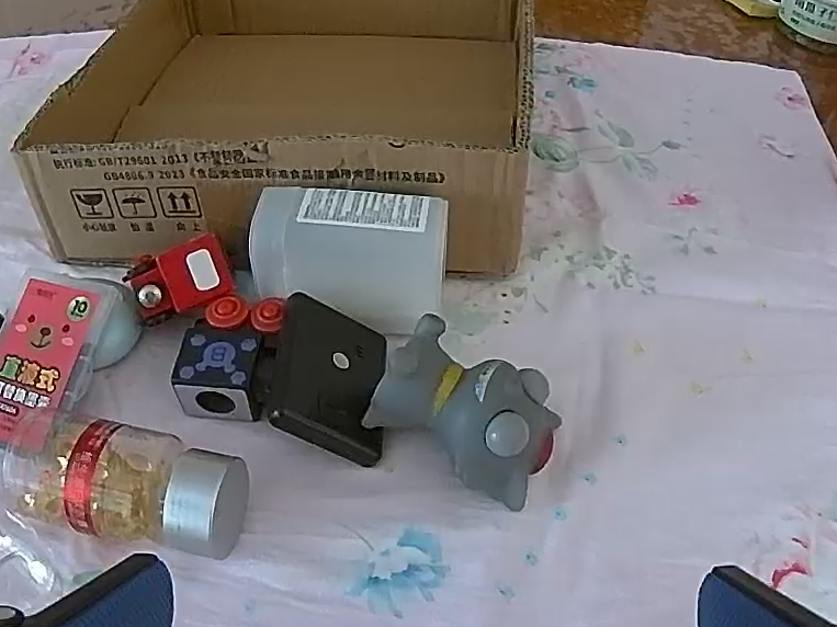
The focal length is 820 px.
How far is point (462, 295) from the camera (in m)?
0.397
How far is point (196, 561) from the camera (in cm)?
30.2
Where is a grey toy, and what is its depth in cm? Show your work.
Position in the image: (486, 410)
Edges: (386, 365), (550, 454)
Size in pixels = sqrt((550 - 386)**2 + (454 - 365)**2) = 187 px
Physical size ~ 7.3 cm
Distance from the camera = focal length * physical size / size in pixels = 820 * 7.3 / 187 = 32.0 cm
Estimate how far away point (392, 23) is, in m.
0.539
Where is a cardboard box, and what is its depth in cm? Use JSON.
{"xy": [364, 73], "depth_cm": 51.1}
